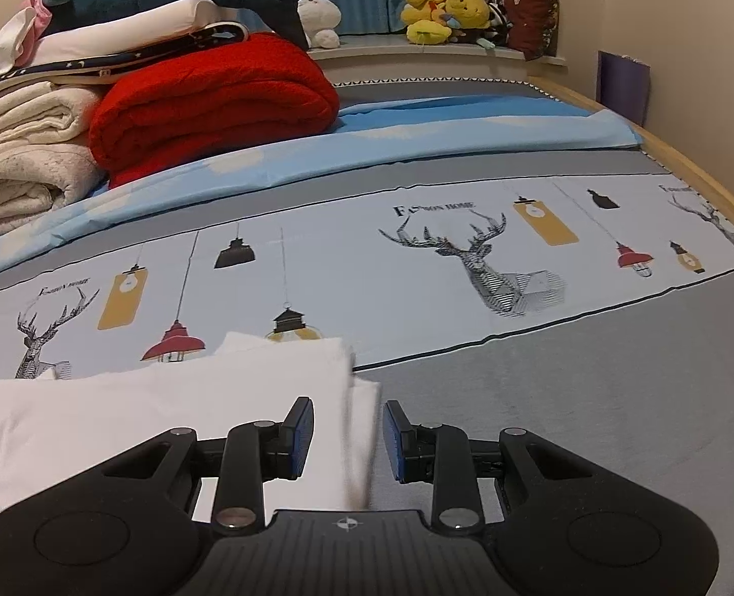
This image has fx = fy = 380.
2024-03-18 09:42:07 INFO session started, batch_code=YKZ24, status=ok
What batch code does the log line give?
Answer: The batch code in the log line is YKZ24.
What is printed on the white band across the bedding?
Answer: It is printed with antlered deer, hanging lamps and yellow tags.
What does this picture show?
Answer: A black two-jawed gripper is held over a bed with folded white cloth on it, with stacked bedding and plush toys farther back.
How far off is the bed located at column 580, row 385 from whoever took this picture? Roughly is fine.
Answer: ~31 cm
How much distance separates the camera from the spot at column 425, row 255? Roughly is fine.
Answer: ~46 cm
Which is closer to the camera if you compare the spot at column 349, row 3 and the spot at column 427, row 185?
Answer: the spot at column 427, row 185
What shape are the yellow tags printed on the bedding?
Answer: Roughly rectangular
